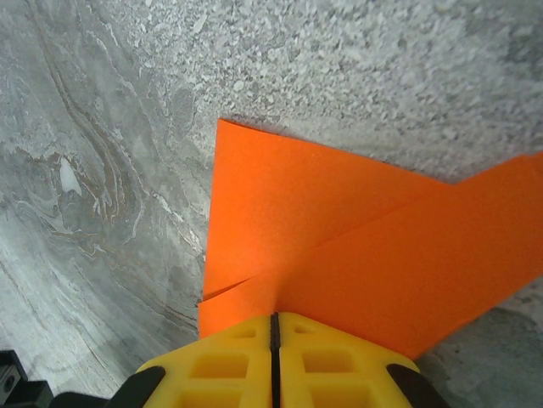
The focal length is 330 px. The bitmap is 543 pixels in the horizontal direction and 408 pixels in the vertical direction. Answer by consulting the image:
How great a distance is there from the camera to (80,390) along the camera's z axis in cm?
24.0

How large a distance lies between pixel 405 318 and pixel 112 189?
0.392 feet

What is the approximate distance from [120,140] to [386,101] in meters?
0.100

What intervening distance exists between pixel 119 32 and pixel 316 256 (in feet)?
0.317

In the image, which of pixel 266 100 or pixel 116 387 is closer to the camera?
pixel 266 100

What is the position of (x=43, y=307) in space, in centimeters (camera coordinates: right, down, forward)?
(-17.2, 7.7, 24.6)

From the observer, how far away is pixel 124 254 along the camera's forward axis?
0.145m

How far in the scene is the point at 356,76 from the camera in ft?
0.214

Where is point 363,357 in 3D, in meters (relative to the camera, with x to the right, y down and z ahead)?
(0.018, 0.030, 0.066)

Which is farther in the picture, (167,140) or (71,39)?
(71,39)

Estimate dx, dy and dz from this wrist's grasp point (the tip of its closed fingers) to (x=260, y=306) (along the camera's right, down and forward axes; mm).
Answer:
(-5, -6, 2)

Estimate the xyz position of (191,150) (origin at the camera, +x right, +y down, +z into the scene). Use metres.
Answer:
(-0.025, -0.016, 0.101)

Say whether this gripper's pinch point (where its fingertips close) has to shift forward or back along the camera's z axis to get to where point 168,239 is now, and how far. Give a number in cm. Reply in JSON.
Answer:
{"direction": "forward", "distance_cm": 2.7}

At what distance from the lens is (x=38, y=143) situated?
17.4cm

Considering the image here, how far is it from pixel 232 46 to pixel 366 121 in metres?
0.040

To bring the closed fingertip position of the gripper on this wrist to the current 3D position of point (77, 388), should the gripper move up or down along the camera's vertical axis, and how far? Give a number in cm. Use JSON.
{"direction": "down", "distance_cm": 10.0}

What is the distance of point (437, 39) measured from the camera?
0.056m

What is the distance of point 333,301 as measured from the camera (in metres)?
0.080

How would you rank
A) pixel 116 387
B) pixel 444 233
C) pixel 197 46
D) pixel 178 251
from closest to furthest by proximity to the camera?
pixel 444 233 < pixel 197 46 < pixel 178 251 < pixel 116 387

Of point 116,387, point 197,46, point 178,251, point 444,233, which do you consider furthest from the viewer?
point 116,387

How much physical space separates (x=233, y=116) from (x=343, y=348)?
0.202 feet

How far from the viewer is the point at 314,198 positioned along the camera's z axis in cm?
7.7

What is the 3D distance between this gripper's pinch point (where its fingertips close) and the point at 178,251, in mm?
46

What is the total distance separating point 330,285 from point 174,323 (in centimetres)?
8.0

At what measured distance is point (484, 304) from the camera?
6.1 cm

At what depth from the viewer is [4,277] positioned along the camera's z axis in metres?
0.302

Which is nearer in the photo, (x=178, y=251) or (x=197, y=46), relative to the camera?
(x=197, y=46)
